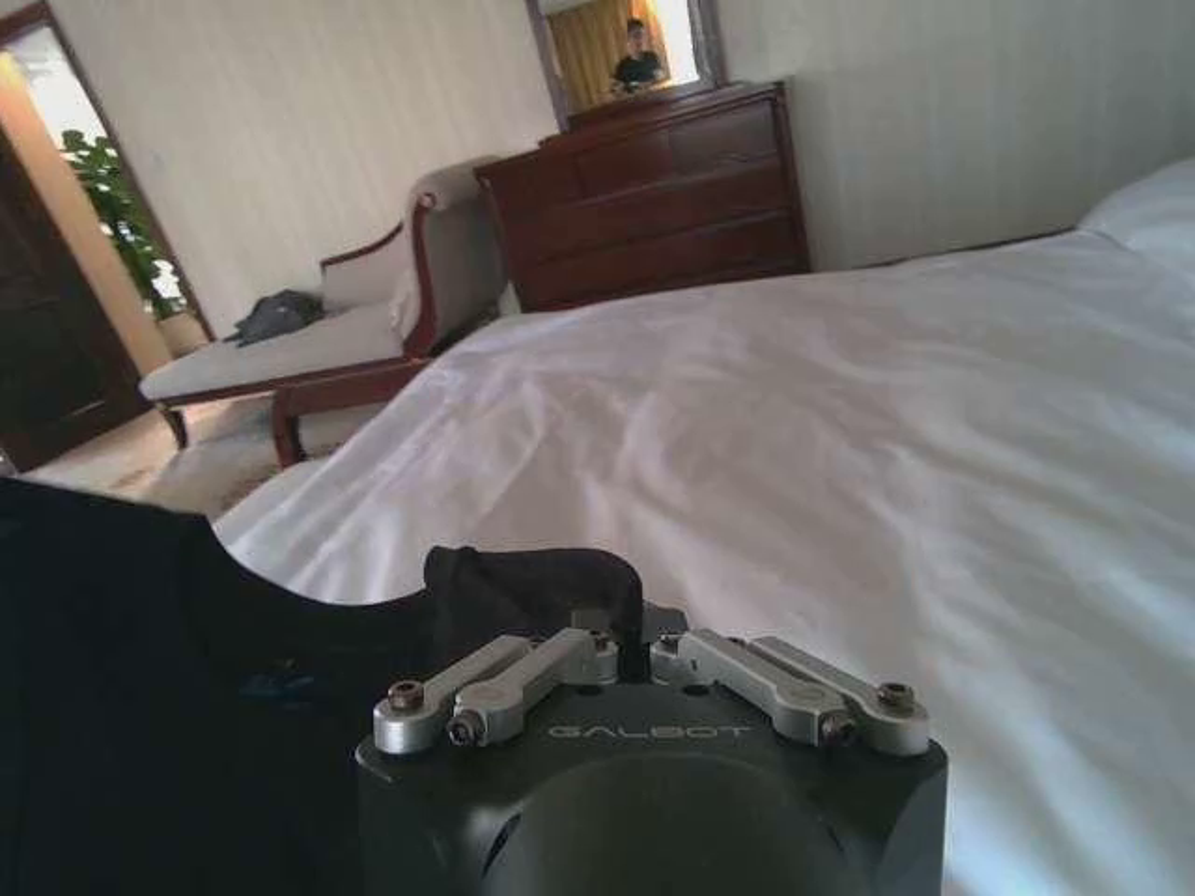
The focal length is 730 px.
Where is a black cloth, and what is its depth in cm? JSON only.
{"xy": [641, 70], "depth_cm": 286.7}
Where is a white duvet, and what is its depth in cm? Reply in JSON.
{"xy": [915, 471], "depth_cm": 58.8}
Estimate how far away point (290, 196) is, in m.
3.57
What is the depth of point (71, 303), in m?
4.23
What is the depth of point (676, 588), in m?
0.54
